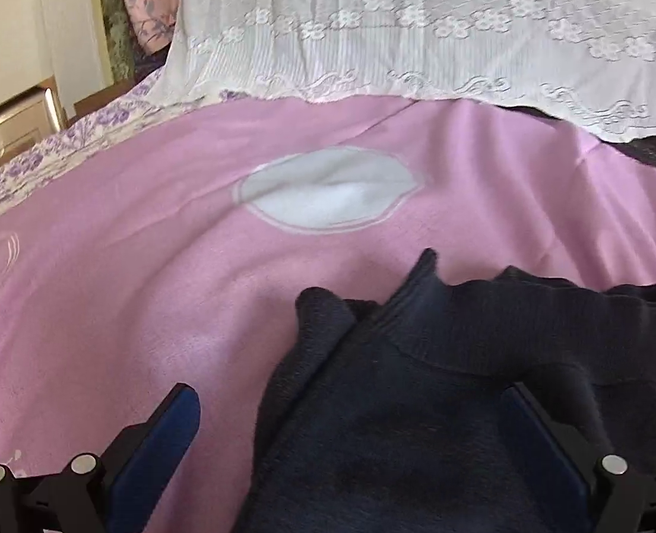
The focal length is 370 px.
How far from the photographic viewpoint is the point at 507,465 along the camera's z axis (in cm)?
11.6

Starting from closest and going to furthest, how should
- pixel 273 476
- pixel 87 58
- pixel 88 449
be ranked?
pixel 273 476, pixel 88 449, pixel 87 58

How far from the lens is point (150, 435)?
7.9cm

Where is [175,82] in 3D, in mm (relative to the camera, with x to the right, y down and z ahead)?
(-294, -354, 591)

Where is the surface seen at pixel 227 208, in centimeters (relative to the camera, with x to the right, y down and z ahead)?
(-8.0, -4.6, 27.8)

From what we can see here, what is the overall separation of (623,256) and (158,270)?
0.33m

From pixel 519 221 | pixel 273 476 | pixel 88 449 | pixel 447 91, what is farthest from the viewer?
pixel 447 91

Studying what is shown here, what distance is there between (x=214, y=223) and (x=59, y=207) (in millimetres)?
213

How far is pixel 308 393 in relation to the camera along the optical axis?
0.13 metres

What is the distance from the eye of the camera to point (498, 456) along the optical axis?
11.9 centimetres

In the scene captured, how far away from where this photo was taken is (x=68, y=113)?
948mm

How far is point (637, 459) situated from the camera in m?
0.10

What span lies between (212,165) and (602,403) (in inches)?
14.42

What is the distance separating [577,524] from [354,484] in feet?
0.27

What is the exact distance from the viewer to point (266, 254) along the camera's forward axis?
0.749 ft

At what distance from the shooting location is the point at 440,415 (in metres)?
0.14

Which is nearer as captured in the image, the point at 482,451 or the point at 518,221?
the point at 482,451

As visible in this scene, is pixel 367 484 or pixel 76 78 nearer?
pixel 367 484

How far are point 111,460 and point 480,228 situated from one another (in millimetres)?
249

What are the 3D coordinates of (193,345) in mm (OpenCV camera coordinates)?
(-70, 40, 176)

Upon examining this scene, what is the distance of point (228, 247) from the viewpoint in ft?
0.76

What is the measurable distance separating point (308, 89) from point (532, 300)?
0.48 meters
